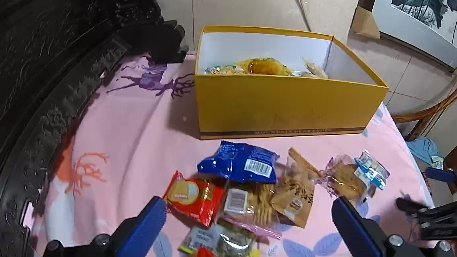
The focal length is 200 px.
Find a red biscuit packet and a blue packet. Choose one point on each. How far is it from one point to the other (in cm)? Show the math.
Red biscuit packet: pixel (195, 198), depth ≈ 22.8 cm
Blue packet: pixel (240, 162), depth ≈ 23.3 cm
Gap in the image plane ≈ 6.8 cm
Depth gap = 23.3 − 22.8 = 0.5 cm
Total distance = √(gap in the image plane² + depth gap²) = √(6.8² + 0.5²) = 6.8 cm
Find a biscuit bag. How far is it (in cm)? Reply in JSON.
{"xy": [293, 196], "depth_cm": 23.9}
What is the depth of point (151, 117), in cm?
34.9
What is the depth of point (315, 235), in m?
0.239
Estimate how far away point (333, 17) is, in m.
0.486
